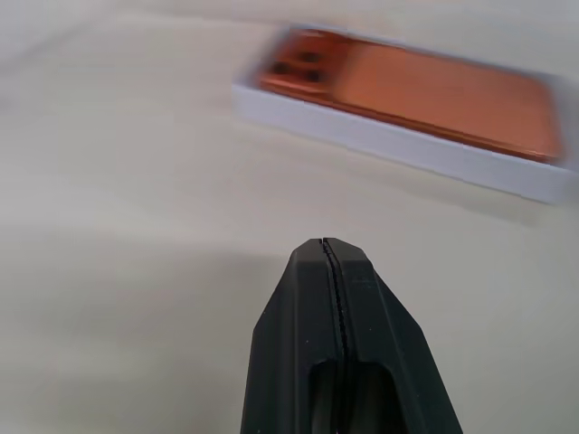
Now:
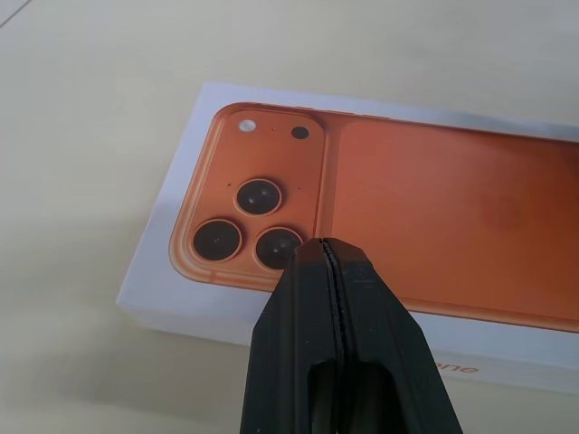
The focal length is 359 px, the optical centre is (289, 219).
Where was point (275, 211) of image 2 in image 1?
[324, 62]
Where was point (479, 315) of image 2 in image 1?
[429, 116]
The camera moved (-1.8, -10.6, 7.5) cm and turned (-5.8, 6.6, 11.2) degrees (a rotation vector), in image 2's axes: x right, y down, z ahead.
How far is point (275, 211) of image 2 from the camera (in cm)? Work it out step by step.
Match in image 1: (324, 62)
Lens distortion: small
Without the rotation = (324, 62) rotated by (5.8, -6.6, -11.2) degrees = (247, 17)
Parallax in y = 17 − 211 = -194 px
Pixels from centre = 17 − 219 = -202 px
Depth = (focal length × move down − pixels from centre × move ahead) / parallax = (359 × (-10.6) − (-202) × 7.5) / (-194) = (-3805.4 − (-1515)) / (-194) = -2290.4 / (-194) = 11.8 cm
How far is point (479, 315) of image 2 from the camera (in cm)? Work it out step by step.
Match in image 1: (429, 116)
Lens distortion: small
Without the rotation = (429, 116) rotated by (5.8, -6.6, -11.2) degrees = (362, 58)
Parallax in y = 58 − 315 = -257 px
Pixels from centre = 58 − 219 = -161 px
Depth = (focal length × move down − pixels from centre × move ahead) / parallax = (359 × (-10.6) − (-161) × 7.5) / (-257) = (-3805.4 − (-1207.5)) / (-257) = -2597.9 / (-257) = 10.1 cm
